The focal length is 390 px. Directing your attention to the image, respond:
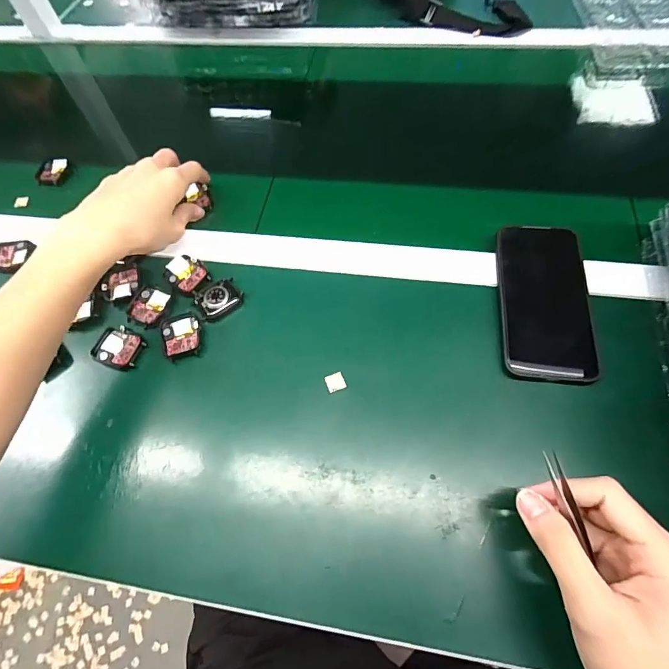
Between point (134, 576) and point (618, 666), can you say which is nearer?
point (618, 666)

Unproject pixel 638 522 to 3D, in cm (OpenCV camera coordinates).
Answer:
(17.3, 10.7, 22.2)

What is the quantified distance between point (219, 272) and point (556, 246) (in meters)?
0.341

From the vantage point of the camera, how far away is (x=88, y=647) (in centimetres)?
87.8

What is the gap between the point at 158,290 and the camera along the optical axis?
0.399 meters

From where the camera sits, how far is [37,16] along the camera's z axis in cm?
64.5

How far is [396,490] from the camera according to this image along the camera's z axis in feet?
1.012

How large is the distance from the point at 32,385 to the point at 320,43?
0.676 m

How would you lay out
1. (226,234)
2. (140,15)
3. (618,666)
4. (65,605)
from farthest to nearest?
(65,605) → (140,15) → (226,234) → (618,666)

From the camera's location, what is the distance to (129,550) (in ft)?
0.988

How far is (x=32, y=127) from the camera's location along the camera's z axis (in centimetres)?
121.1

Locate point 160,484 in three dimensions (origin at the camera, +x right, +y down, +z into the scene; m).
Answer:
(-0.146, 0.126, 0.324)

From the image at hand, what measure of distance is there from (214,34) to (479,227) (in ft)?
1.818

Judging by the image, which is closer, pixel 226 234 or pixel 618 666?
pixel 618 666

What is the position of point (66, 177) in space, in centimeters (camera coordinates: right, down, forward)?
(-35.1, -20.5, 50.7)

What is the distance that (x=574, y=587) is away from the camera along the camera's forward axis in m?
0.216

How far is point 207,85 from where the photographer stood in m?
0.732

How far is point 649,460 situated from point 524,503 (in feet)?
0.464

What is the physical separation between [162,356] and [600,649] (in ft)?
1.226

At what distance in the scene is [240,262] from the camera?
0.415 meters

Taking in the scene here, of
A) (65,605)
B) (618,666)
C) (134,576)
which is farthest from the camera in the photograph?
(65,605)

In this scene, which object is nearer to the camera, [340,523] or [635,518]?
[635,518]

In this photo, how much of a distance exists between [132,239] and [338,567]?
32.4 centimetres
